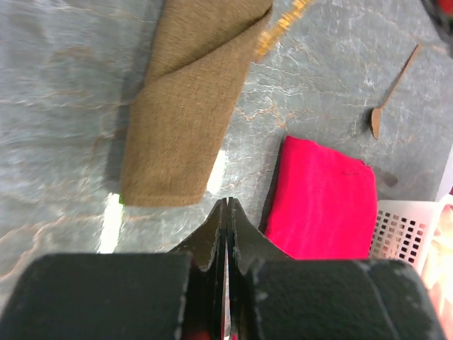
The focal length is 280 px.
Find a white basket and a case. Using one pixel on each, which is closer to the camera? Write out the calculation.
White basket: at (403, 227), depth ~ 42.7 cm
Case: at (185, 113), depth ~ 20.5 cm
Compare the depths: 20.5 < 42.7
Closer to the camera: case
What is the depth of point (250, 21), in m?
0.224
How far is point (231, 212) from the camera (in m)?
0.123
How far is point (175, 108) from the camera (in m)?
0.198
